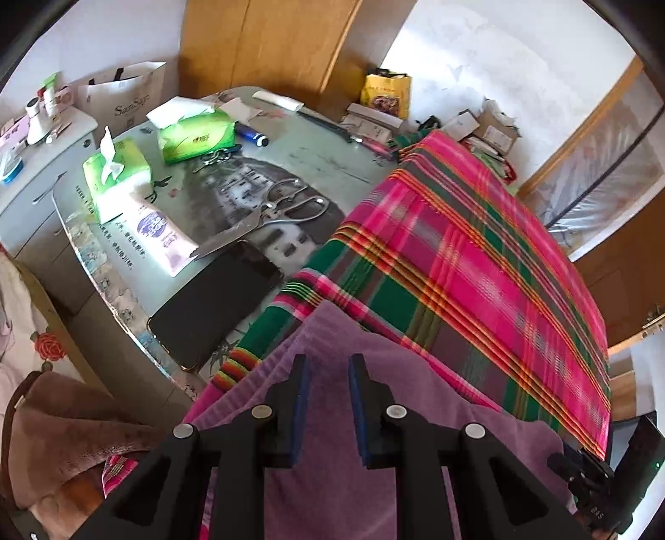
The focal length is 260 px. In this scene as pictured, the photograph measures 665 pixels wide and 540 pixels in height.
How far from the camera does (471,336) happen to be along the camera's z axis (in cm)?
21.2

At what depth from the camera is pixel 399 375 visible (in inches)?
5.12

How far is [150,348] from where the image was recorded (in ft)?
0.721

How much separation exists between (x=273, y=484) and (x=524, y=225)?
1.764ft

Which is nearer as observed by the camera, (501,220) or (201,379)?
(201,379)

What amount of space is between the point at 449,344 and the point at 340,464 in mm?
142

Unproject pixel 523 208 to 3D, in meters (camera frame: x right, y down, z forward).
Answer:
(0.418, -0.147, 0.446)

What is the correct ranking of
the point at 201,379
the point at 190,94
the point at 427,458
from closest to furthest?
the point at 427,458
the point at 201,379
the point at 190,94

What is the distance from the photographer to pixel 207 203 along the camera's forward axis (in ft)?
1.106

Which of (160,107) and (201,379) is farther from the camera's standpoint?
(160,107)

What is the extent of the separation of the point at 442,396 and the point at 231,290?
0.239m

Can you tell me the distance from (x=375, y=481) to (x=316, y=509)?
1.35 inches

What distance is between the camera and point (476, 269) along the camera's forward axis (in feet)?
0.854

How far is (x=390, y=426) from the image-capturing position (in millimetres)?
66

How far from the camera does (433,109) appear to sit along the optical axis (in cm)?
105.5

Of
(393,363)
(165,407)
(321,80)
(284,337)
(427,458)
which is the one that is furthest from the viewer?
(321,80)

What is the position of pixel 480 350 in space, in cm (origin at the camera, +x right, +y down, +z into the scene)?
(14.1, 7.4, 20.8)

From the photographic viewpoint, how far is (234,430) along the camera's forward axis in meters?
0.061

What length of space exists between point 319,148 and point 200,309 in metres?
0.389

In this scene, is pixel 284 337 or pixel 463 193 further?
pixel 463 193

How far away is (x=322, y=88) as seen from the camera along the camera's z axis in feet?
2.445

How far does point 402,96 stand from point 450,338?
3.943ft

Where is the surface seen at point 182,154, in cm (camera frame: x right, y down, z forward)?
(-24.7, -19.9, 34.9)
